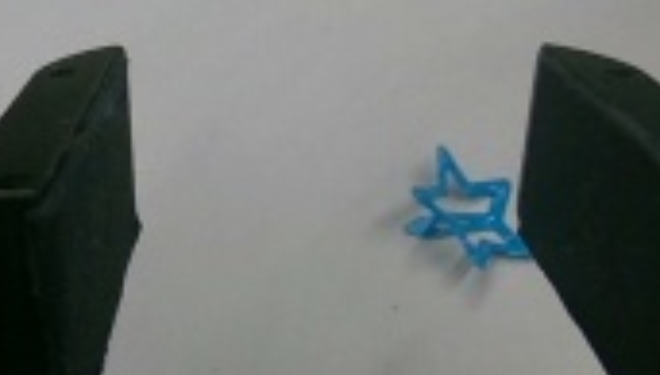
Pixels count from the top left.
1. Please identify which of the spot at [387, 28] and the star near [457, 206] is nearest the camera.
The star near [457, 206]
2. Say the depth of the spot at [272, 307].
Approx. 0.169 metres
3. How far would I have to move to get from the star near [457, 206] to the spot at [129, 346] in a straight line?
Approx. 0.077 metres
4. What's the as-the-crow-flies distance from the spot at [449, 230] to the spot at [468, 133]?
Approx. 0.029 metres
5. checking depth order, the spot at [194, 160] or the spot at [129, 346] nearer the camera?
The spot at [129, 346]
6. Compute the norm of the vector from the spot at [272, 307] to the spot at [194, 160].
Approx. 0.041 metres
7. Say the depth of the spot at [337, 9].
Approx. 0.223 metres
